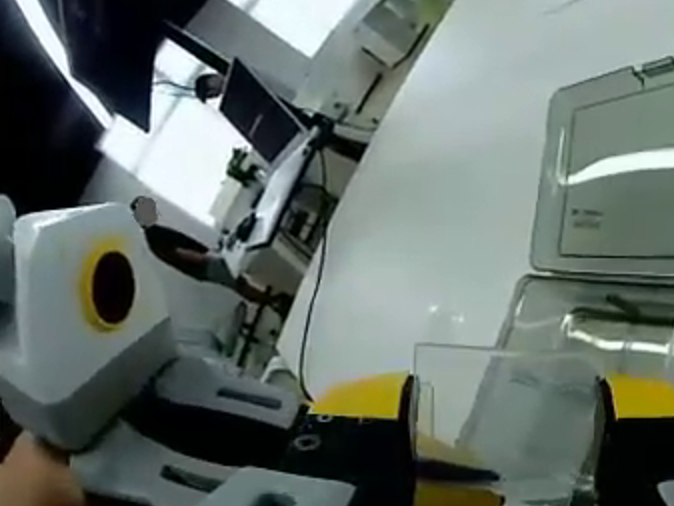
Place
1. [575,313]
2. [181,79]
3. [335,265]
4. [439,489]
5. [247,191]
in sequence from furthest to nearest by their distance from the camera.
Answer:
1. [181,79]
2. [247,191]
3. [335,265]
4. [575,313]
5. [439,489]

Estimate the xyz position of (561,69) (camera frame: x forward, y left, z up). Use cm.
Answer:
(36.0, -22.4, 19.2)

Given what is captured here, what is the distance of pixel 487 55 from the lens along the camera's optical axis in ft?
1.84

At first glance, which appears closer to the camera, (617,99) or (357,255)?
(617,99)

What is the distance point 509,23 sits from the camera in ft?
1.79

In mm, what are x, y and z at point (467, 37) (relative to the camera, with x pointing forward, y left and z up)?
(684, -223, 403)

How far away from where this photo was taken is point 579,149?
0.698 ft

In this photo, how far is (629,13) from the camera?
288 millimetres

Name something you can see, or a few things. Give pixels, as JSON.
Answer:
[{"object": "clear divider", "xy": [509, 413]}]

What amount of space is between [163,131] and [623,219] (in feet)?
14.36

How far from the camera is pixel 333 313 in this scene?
2.023 feet

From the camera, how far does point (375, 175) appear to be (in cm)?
74.4

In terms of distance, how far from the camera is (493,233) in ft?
1.15

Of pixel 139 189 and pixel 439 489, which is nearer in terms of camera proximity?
pixel 439 489

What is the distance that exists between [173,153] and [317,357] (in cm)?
391.0

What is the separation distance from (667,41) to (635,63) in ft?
0.12

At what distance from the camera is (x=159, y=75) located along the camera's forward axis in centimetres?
379.0

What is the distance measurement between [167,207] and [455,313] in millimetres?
4152
